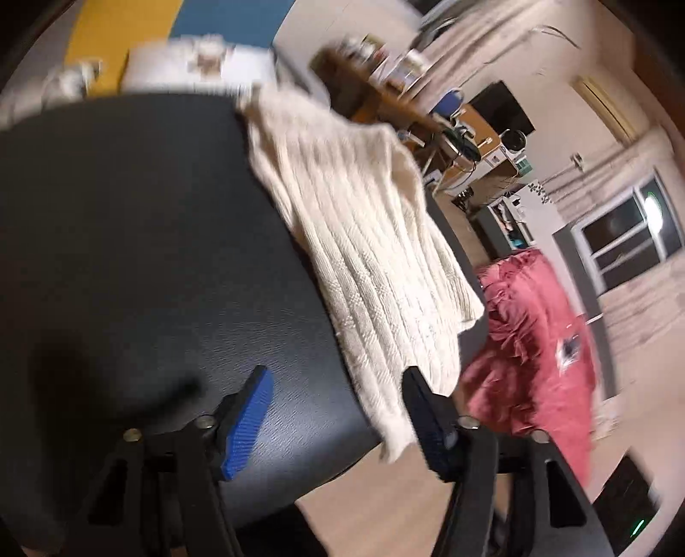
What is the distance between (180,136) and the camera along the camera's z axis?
0.223 meters

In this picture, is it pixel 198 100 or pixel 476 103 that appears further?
pixel 476 103

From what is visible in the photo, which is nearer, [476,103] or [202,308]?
[202,308]

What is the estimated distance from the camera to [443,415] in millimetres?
80

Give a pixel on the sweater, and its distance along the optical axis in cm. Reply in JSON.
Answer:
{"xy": [368, 240], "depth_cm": 26.1}

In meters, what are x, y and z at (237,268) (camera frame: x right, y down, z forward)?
(-0.083, -0.026, 0.211)

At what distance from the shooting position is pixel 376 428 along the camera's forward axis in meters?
0.220

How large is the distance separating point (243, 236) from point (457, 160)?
5.217 ft

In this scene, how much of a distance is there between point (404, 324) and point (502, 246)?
2317 mm

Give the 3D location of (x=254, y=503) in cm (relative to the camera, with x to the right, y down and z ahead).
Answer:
(-6.0, 14.7, 14.3)

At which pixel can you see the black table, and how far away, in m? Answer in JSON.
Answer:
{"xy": [129, 257], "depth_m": 0.158}

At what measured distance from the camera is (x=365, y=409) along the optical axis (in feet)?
0.729

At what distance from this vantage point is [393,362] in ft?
0.747

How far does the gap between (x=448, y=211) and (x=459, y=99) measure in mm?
946

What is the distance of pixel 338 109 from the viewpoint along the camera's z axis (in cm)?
107.2

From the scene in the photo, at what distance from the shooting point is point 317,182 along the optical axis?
274 millimetres

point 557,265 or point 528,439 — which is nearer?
point 528,439

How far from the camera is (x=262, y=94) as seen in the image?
11.16 inches

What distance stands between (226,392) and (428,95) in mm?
1646
